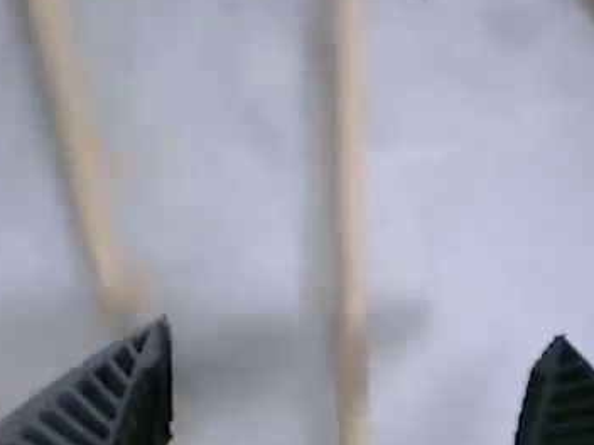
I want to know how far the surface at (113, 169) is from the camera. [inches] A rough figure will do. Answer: 6 in.
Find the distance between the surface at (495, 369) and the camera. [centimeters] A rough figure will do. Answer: 19 cm.
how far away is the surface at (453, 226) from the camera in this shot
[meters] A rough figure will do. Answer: 0.17 m.
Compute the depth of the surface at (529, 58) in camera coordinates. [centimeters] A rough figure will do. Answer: 15 cm.
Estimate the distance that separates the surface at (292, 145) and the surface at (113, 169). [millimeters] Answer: 38 mm.
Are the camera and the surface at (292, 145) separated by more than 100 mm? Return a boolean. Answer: True
